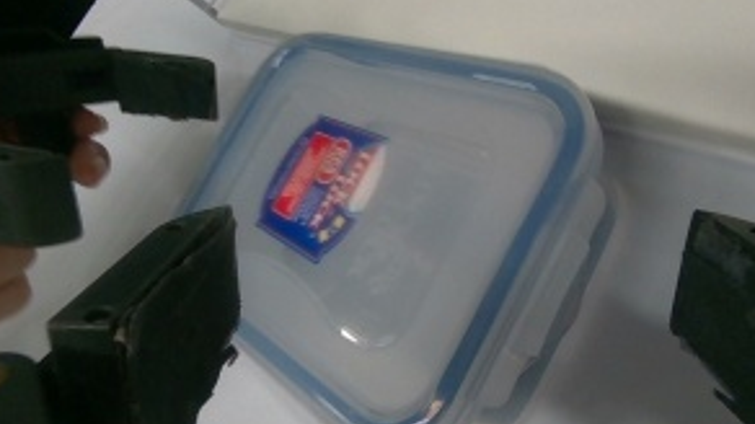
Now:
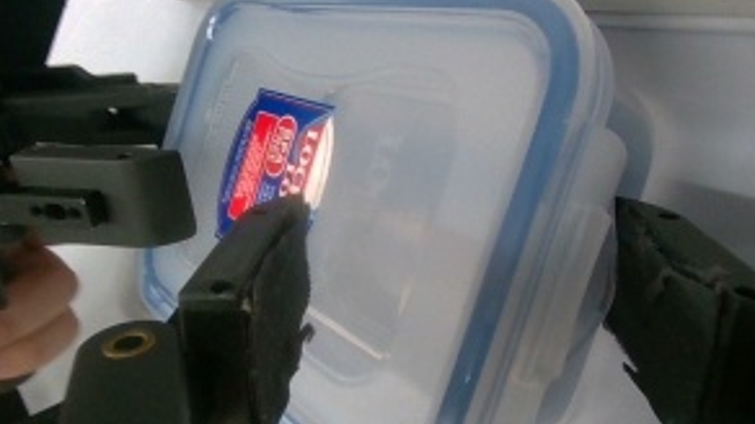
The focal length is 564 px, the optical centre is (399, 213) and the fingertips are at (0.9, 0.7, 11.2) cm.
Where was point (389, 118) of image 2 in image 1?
[436, 157]
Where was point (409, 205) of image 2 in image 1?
[443, 222]
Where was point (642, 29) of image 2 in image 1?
[617, 132]
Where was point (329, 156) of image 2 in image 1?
[378, 173]
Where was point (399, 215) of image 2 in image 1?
[433, 229]
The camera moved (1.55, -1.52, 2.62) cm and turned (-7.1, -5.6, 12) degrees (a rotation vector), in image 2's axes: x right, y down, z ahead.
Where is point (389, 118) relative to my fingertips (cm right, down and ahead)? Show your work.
In image 1: (436, 157)
Lens distortion: small
Without the rotation = (436, 157) rotated by (7.1, 5.6, -12) degrees = (473, 72)
Disparity in x = 473 - 389 = 84 px
Pixels from centre = 473 - 399 = 74 px
Depth = (focal length · move right - pixels from centre · move ahead) / disparity = (564 · 1.55 - 74 · 2.62) / 84 = (874.2 - 193.88) / 84 = 680.32 / 84 = 8.1 cm
Right of the camera = (x - centre x) · depth / focal length = (389 - 399) · 8.1 / 564 = -0.1 cm
Down from the camera = (y - centre y) · depth / focal length = (118 - 213) · 8.1 / 564 = -1.4 cm
Offset = (right, down, depth) - fingertips = (-0.1, -1.4, 8.1) - (0.9, 0.7, 11.2) = (-1.0, -2.1, -3.1) cm
Between the fingers? no
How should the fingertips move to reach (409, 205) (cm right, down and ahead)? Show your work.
In image 1: (443, 222)
Lens distortion: small
Without the rotation = (443, 222) rotated by (7.1, 5.6, -12) degrees = (493, 137)
Disparity in x = 493 - 409 = 84 px
Pixels from centre = 493 - 399 = 94 px
Depth = (focal length · move right - pixels from centre · move ahead) / disparity = (564 · 1.55 - 94 · 2.62) / 84 = (874.2 - 246.28) / 84 = 627.92 / 84 = 7.5 cm
Right of the camera = (x - centre x) · depth / focal length = (409 - 399) · 7.5 / 564 = 0.1 cm
Down from the camera = (y - centre y) · depth / focal length = (205 - 213) · 7.5 / 564 = -0.1 cm
Offset = (right, down, depth) - fingertips = (0.1, -0.1, 7.5) - (0.9, 0.7, 11.2) = (-0.8, -0.8, -3.7) cm
Between the fingers? no
